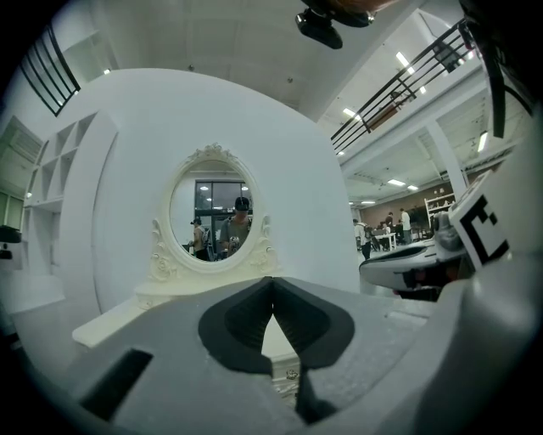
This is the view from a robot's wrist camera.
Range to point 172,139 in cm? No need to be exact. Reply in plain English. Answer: The camera is separated from point 172,139 by 62 centimetres.
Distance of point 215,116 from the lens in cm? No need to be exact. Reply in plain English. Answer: Seen from the camera, point 215,116 lies at a depth of 74 centimetres.
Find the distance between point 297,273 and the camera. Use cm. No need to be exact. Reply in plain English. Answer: The z-distance from the camera to point 297,273 is 68 centimetres.
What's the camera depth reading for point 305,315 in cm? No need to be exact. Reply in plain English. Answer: The distance between the lens and point 305,315 is 6 centimetres.
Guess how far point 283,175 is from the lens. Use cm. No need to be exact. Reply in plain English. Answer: Point 283,175 appears at a camera distance of 80 centimetres.
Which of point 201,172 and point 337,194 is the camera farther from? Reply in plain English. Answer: Comparing point 201,172 with point 337,194, the object at greater depth is point 337,194.
